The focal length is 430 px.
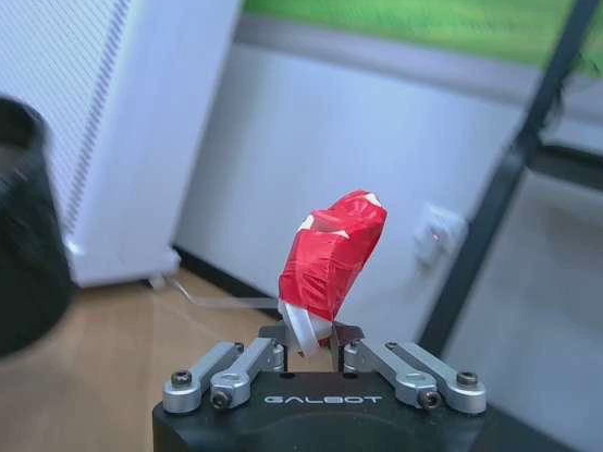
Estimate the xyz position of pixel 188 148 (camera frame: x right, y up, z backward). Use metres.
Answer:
(-0.264, 0.181, -0.995)

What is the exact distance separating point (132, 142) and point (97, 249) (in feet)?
0.77

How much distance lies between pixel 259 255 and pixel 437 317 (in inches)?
23.80

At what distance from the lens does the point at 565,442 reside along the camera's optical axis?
85.6cm

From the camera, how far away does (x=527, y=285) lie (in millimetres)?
910

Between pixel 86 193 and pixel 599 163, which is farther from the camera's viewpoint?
pixel 86 193

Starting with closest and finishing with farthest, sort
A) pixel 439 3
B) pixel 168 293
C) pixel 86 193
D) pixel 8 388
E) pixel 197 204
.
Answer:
pixel 8 388
pixel 86 193
pixel 439 3
pixel 168 293
pixel 197 204

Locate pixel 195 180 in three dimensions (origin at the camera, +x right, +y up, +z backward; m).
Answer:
(-0.323, 0.139, -1.292)

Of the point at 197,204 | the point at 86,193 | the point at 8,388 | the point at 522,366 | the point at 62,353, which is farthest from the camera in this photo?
the point at 197,204

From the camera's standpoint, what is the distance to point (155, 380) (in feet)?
2.43

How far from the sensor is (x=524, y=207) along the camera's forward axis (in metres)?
0.91

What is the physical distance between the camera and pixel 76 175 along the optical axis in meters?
0.80

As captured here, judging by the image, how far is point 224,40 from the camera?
96.6cm

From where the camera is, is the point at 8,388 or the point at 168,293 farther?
the point at 168,293

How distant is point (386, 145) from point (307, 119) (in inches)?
8.97

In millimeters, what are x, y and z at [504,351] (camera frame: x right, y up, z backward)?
(441, -273, -927)

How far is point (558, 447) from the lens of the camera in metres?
0.82

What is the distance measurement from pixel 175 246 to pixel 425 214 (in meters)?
0.77

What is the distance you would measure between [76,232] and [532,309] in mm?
949

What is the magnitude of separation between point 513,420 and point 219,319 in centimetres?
68.5

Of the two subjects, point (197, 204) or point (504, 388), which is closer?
point (504, 388)

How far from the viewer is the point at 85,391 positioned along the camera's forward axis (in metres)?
0.65

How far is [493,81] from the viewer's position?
0.94 m
